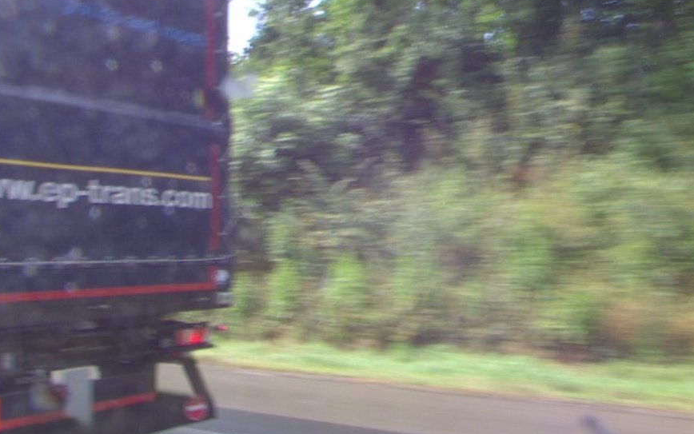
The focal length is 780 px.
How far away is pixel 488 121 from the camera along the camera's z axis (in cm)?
1702

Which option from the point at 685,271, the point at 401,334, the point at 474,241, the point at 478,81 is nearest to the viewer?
the point at 685,271

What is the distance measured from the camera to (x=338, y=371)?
10364 millimetres

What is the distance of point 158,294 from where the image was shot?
213 inches

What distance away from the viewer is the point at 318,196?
17.2 metres

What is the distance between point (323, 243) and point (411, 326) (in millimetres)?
3690

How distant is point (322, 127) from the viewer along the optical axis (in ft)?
55.6

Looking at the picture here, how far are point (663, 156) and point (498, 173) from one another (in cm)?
361

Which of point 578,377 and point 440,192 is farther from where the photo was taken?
point 440,192

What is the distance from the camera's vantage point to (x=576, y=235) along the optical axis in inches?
474

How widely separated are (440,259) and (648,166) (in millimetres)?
4007

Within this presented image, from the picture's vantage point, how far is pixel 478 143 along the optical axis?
16604 millimetres

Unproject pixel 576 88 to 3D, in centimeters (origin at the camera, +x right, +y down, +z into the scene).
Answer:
(482, -259, 1610)

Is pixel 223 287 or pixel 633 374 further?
pixel 633 374

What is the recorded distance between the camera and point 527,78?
1806 cm

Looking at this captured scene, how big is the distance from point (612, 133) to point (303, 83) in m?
8.84

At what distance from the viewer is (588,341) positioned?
10.7 metres

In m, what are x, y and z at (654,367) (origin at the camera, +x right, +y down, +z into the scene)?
(4.11, 1.92, 10.04)

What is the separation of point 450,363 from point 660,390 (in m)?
3.42

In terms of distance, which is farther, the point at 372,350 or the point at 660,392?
the point at 372,350

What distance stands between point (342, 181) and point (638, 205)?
24.1ft

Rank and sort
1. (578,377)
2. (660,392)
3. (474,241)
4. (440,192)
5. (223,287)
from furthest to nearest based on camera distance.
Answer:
(440,192) → (474,241) → (578,377) → (660,392) → (223,287)

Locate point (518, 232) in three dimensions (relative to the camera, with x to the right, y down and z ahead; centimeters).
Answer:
(283, 26, 1267)
